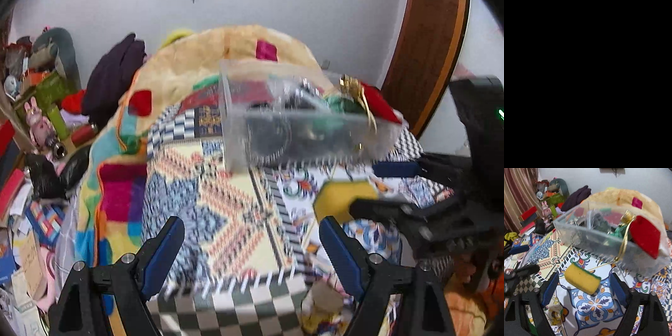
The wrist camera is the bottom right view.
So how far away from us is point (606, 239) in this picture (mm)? Roughly 127 mm
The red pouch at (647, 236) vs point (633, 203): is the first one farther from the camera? No
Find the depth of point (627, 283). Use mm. Roughly 140 mm
